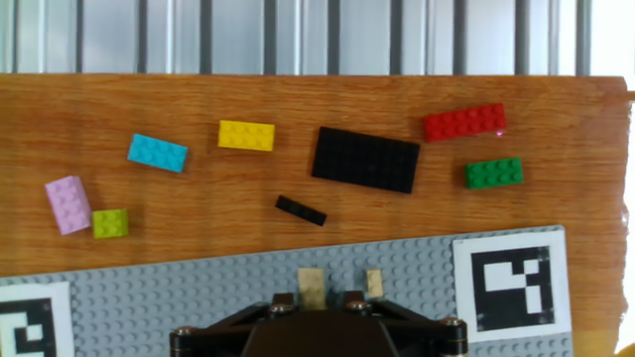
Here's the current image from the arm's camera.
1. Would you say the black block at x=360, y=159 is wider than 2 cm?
yep
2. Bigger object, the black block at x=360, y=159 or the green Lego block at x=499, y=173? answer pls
black block
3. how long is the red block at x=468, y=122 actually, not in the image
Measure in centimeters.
4.9
